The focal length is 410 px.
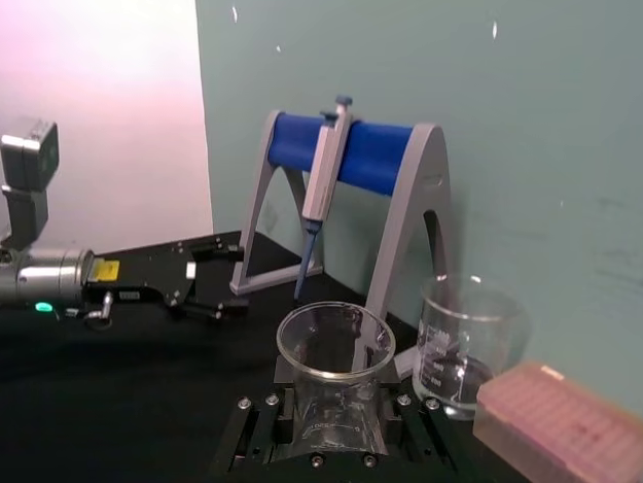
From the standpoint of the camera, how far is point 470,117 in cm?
42.9

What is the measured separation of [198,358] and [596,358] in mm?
409

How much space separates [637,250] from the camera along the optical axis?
32.7 cm

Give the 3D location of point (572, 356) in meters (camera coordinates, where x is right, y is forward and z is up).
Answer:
(0.240, 0.387, -0.110)

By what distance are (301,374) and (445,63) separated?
405 millimetres

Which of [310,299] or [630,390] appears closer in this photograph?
[630,390]

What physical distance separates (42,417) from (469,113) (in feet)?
1.711

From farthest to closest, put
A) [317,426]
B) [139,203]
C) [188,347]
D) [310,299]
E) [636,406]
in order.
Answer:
1. [139,203]
2. [310,299]
3. [188,347]
4. [636,406]
5. [317,426]

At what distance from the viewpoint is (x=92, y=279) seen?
367 millimetres

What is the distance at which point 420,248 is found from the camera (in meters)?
0.524

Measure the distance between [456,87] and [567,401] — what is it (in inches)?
12.73

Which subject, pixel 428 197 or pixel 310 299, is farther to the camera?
pixel 310 299

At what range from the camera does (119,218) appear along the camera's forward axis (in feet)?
3.335

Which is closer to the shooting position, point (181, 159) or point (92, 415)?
point (92, 415)

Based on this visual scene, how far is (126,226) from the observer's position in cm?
103.0

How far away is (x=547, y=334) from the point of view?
15.86 inches

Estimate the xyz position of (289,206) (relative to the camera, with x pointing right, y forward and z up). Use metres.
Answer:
(-0.062, 0.788, 0.068)

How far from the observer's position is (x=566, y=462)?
304mm

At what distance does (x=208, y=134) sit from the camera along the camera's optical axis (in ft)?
3.495

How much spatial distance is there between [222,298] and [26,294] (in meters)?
0.290

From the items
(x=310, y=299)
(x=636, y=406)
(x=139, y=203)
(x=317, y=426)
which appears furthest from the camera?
(x=139, y=203)

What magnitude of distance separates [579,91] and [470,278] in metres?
0.199

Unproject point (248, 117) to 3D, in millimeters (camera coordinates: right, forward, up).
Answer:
(-155, 856, 262)
